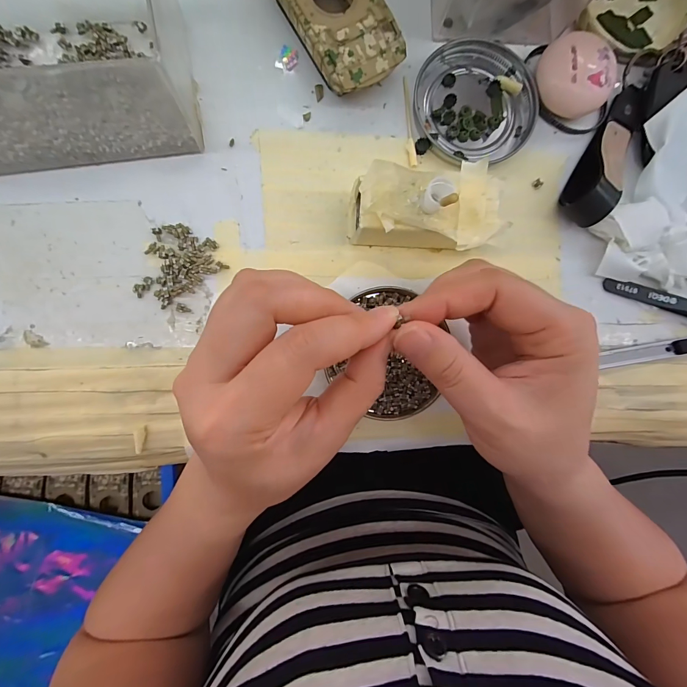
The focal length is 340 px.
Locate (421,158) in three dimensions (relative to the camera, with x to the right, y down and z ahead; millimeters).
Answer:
(50, -121, 223)

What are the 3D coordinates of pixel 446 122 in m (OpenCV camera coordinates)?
(0.067, -0.144, 0.223)

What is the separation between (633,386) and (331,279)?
21.1 cm

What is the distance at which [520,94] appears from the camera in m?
0.229

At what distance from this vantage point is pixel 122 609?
227 millimetres

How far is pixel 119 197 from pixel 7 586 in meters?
0.564

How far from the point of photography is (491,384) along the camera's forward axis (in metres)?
0.141

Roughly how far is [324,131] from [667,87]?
219 mm

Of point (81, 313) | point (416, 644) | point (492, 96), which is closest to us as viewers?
point (416, 644)

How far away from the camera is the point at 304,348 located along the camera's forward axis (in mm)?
115

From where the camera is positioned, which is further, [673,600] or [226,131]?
[673,600]

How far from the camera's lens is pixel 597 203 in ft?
0.692

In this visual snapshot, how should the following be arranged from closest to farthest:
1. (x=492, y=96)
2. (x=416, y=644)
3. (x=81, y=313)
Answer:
(x=416, y=644) < (x=81, y=313) < (x=492, y=96)

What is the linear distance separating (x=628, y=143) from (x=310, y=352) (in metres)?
0.267

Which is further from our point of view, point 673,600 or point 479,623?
point 673,600

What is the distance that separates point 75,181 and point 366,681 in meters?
0.311

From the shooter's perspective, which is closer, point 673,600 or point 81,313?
point 81,313

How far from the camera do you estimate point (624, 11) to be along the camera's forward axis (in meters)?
0.239

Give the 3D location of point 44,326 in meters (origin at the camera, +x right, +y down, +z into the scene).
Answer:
(-0.178, -0.010, 0.199)

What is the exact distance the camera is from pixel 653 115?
223 mm

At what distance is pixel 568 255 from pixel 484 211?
0.276 feet

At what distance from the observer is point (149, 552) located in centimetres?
21.8

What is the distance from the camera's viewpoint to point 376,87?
0.220 m
